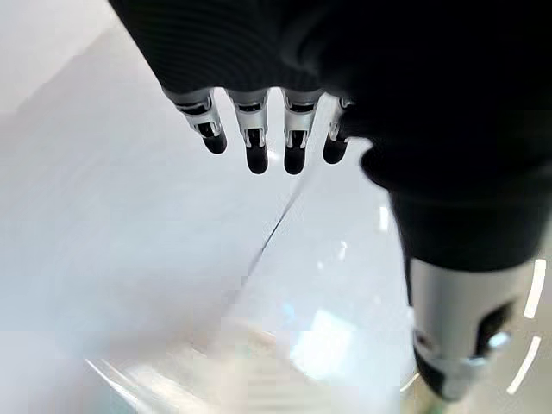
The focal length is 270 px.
Prompt: How far does pixel [330, 268] lie from the point of view of this shot (cm)? A rough figure will do.
Response: Roughly 65 cm.

Prompt: Next: depth of pixel [135, 137] minus depth of pixel [459, 276]. Measure in cm. A rough figure will do.
Response: Roughly 52 cm.

Prompt: What's the z-distance of pixel [425, 304] from the camera (cm)? A rough figure will do.
Response: Roughly 9 cm.

Prompt: In this photo, does pixel [216, 254] lie less than 30 cm from the point the shot was taken from? Answer yes or no.
Response: No.

Prompt: I'd like the distance from the camera to pixel [311, 234]. Measure in cm. A rough figure will do.
Response: Roughly 66 cm.

Prompt: Give me the range from the camera to pixel [3, 203]. Measure in cm. A rough figure will do.
Response: Roughly 51 cm.

